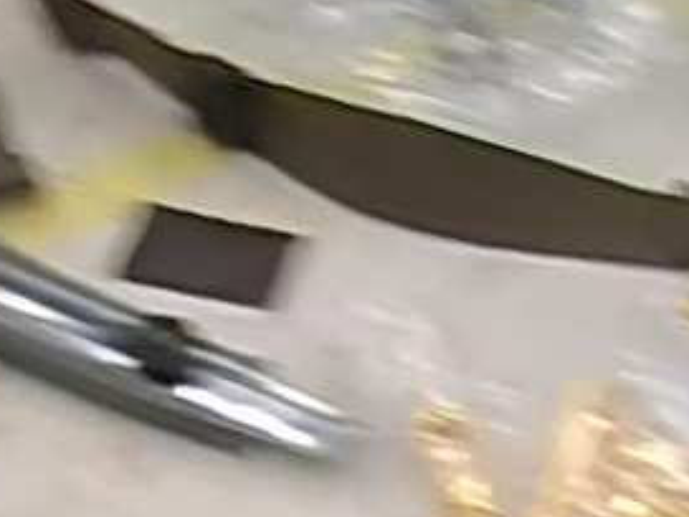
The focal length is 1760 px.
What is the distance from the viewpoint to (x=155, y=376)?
529 millimetres

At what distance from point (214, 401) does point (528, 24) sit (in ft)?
0.644

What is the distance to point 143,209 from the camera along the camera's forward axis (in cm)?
59.5

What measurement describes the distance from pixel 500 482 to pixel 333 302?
0.282ft

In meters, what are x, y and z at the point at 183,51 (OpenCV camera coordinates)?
(-0.055, -0.071, 0.607)

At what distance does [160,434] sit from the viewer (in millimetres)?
520

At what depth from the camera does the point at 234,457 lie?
0.515 metres

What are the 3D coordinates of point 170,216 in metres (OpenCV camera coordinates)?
(-0.058, -0.014, 0.595)

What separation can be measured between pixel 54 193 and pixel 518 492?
194 mm

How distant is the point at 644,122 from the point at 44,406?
225 mm

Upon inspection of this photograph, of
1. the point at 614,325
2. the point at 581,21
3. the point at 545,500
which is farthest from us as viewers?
the point at 581,21

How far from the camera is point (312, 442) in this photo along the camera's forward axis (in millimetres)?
516

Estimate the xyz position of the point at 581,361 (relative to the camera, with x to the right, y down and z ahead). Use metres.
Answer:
(0.073, 0.031, 0.539)

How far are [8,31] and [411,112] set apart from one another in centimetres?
15.8

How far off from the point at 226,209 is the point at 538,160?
0.350 feet

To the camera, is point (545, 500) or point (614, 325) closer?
point (545, 500)

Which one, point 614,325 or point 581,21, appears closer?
point 614,325

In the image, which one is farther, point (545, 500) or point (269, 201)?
point (269, 201)

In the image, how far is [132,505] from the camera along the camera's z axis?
0.504m

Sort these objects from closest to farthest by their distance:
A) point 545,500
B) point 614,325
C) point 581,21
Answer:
point 545,500 < point 614,325 < point 581,21

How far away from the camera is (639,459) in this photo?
0.510 meters

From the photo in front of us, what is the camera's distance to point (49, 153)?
0.610 m

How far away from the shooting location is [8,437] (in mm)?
523
